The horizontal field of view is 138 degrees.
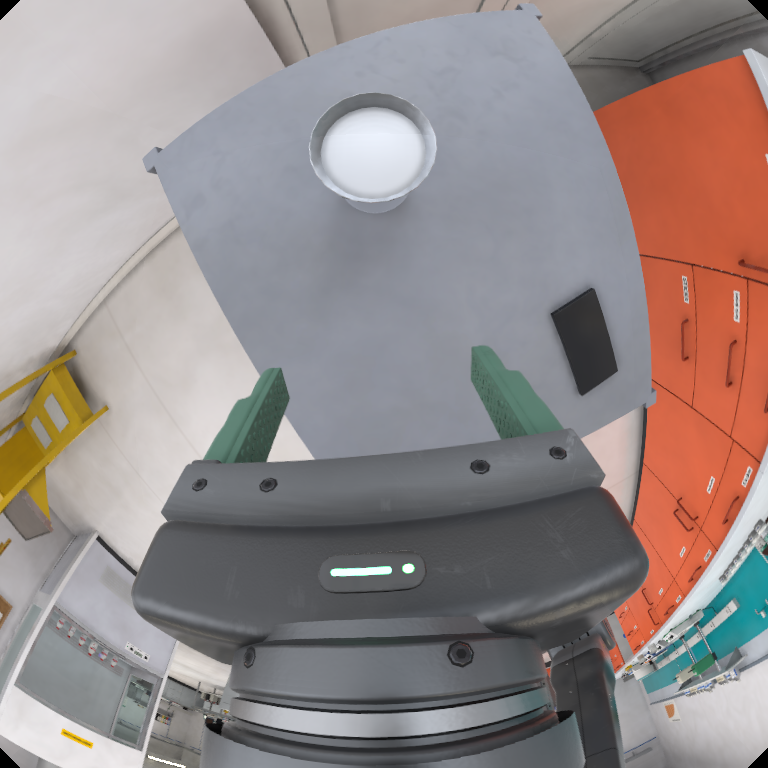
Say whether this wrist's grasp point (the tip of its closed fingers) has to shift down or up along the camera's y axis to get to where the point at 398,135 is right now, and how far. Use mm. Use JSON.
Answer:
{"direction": "up", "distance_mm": 159}

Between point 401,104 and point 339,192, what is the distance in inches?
2.96

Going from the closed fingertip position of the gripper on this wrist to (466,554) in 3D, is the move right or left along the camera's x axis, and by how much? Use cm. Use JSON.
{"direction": "right", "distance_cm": 1.8}

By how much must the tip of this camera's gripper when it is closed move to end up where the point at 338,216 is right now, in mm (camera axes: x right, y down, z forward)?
(-40, -154, 110)

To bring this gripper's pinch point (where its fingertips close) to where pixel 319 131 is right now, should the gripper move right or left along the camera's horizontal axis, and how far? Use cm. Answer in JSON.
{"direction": "left", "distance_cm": 3.8}

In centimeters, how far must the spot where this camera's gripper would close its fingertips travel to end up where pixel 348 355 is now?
17.4

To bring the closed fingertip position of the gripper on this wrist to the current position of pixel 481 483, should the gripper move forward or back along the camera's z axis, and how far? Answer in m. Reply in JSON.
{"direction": "back", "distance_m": 0.098}

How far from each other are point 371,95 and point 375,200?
7.6cm

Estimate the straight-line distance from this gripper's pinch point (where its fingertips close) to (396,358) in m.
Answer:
0.17

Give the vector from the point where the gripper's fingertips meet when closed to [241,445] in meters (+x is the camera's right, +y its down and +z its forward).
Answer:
(-0.048, 0.028, -0.058)

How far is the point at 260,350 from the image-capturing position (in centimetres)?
32.8

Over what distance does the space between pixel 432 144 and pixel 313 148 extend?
75 millimetres

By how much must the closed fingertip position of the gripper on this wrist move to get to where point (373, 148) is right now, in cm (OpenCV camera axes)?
(-0.3, -14.9, 0.7)

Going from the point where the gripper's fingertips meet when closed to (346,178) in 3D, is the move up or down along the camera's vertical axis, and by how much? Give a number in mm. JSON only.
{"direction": "up", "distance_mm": 130}

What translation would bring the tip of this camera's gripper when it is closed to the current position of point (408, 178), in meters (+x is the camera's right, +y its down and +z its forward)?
(0.020, -0.130, 0.016)

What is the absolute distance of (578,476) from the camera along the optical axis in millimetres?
62

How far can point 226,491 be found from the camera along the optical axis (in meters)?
0.07

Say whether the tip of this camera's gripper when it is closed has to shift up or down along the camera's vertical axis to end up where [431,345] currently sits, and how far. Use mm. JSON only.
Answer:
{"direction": "up", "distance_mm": 35}

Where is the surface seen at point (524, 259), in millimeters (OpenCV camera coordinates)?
(145, -129, 290)

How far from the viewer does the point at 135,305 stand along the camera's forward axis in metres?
1.12
